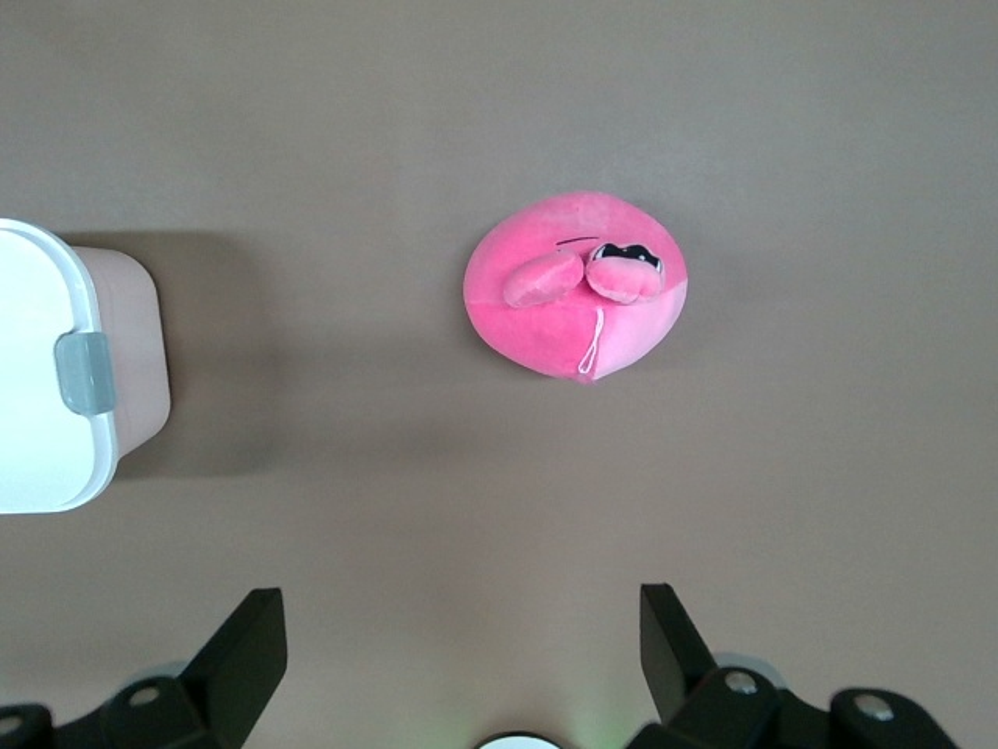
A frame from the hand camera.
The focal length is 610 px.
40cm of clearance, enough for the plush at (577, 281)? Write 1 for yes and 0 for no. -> 1
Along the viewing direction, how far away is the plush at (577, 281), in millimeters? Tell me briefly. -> The range from the camera to the plush at (577, 281) is 435mm.
